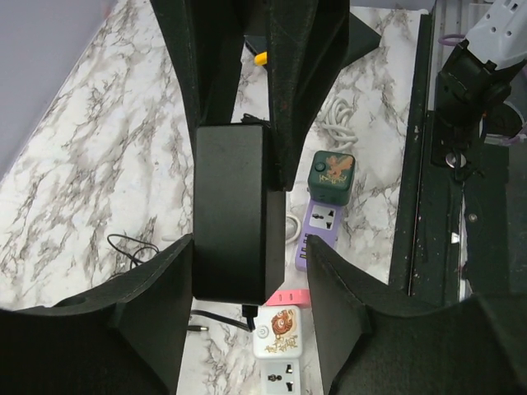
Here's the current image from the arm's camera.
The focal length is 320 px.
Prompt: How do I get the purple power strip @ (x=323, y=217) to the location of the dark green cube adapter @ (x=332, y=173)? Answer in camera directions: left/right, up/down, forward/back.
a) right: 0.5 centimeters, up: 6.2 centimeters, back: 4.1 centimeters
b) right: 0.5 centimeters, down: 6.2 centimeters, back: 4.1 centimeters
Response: a) right: 0.5 centimeters, up: 6.2 centimeters, back: 4.1 centimeters

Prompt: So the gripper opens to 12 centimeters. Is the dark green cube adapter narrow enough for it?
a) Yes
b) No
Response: a) Yes

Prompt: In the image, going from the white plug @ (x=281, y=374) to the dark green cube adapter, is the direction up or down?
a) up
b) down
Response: a) up

